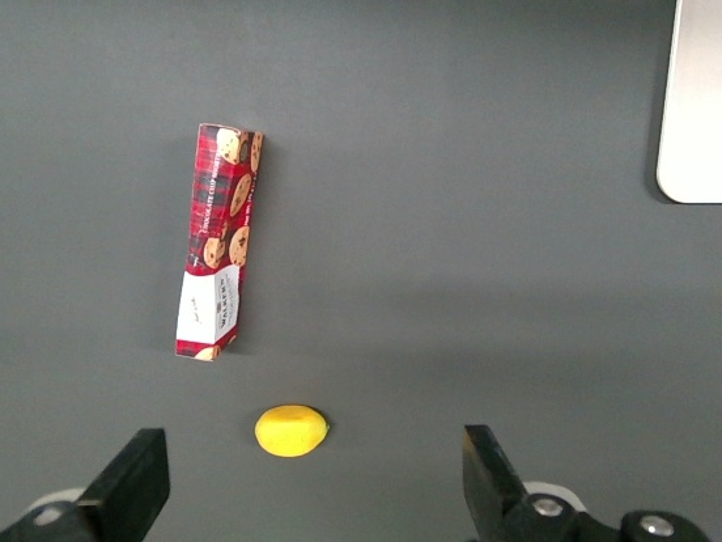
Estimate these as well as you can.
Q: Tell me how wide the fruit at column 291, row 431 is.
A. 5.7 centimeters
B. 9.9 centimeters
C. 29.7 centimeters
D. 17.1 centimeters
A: A
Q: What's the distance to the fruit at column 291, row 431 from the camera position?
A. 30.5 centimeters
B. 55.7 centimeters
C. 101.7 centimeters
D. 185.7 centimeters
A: B
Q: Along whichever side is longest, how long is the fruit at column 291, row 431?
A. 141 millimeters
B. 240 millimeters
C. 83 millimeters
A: C
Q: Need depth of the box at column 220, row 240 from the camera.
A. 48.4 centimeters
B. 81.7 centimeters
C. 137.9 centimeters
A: A
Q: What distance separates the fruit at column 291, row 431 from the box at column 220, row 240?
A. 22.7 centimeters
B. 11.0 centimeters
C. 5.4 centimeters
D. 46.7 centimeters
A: A
